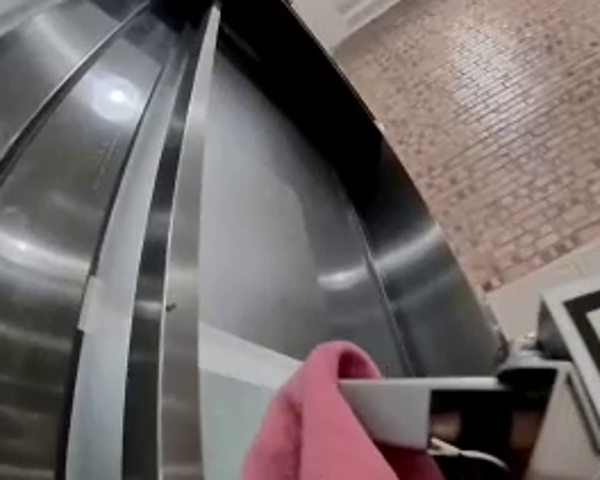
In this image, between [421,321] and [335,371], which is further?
[421,321]

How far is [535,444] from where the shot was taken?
0.355ft

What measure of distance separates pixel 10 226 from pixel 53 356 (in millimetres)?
98

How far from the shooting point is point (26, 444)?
12.9 cm

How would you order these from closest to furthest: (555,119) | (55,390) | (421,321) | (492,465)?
(492,465) < (55,390) < (421,321) < (555,119)

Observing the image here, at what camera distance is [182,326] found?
17.9 cm

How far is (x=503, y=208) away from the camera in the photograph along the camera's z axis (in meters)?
1.621

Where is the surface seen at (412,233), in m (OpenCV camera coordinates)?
(0.367, -0.030, 1.112)

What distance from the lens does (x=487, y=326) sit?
0.810 m

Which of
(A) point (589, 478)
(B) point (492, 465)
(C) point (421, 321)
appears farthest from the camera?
(C) point (421, 321)

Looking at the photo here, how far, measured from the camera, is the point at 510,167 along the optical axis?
5.733 ft

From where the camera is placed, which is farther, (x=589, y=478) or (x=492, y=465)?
(x=492, y=465)

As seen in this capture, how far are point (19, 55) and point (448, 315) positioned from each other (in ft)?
3.251

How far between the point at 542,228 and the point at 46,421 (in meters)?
1.836

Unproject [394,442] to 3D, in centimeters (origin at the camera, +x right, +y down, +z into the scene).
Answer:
(4.3, 8.9, 13.2)

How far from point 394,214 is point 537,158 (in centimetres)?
113.4

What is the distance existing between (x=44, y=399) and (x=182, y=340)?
0.302 ft

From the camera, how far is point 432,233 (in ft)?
3.533

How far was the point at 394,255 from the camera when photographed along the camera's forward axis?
1.085 m

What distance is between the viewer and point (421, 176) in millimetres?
2033

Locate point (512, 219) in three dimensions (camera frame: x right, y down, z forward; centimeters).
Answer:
(103.1, -13.6, 155.7)

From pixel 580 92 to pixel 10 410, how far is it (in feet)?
8.707

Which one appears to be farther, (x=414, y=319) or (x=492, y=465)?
(x=414, y=319)
